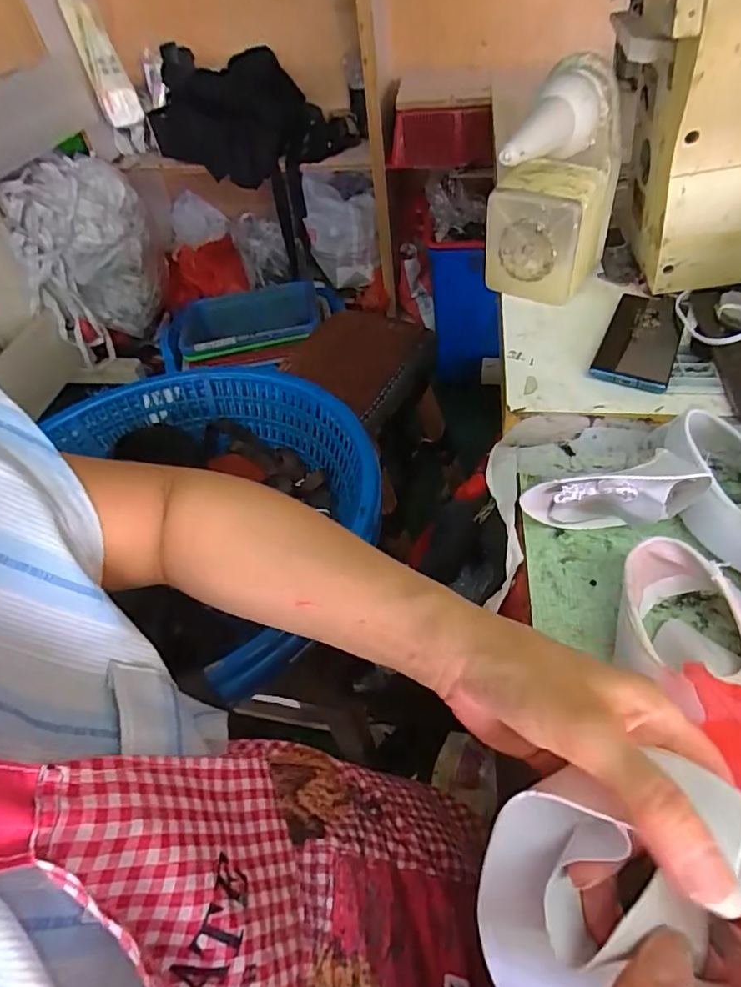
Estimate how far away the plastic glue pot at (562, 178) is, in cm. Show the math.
Edges: (582, 53), (530, 300)
Real span ≈ 26.6 cm
Span in pixels = √((582 - 530)² + (300 - 53)²) = 252 px
Focal length ≈ 520 px
Depth = focal length · real span / span in pixels = 520 · 26.6 / 252 = 54.9 cm
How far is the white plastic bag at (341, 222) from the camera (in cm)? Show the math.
Edges: (336, 170), (346, 290)
Real span ≈ 38.2 cm
Span in pixels = √((346 - 336)² + (290 - 170)²) = 120 px
Depth = focal length · real span / span in pixels = 520 · 38.2 / 120 = 165.5 cm
